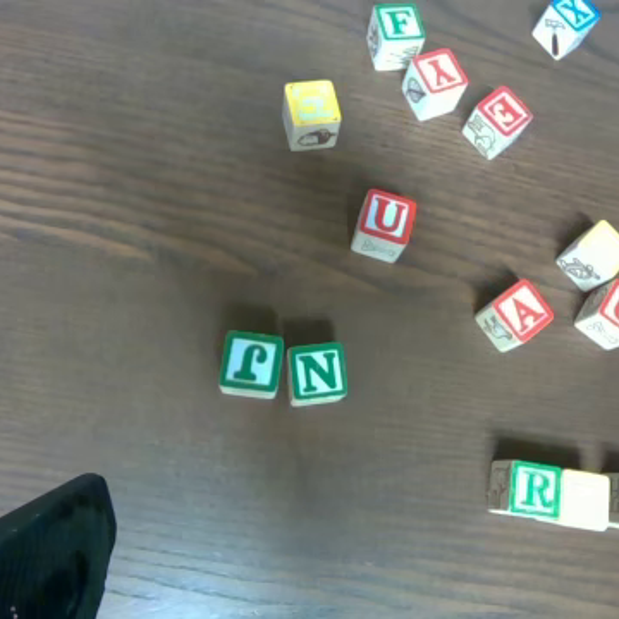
To line the gripper up with the skewed yellow cube at pixel x=312, y=109, it should move 41 millimetres to the left and 32 millimetres up.
Seen from the wrist camera, the red-lettered cube at pixel x=518, y=315 is offset from the fingertips by 83 millimetres to the right.
Measured along the approach axis, the fingertips are short of the skewed yellow cube at pixel x=312, y=109 by 290 millimetres.
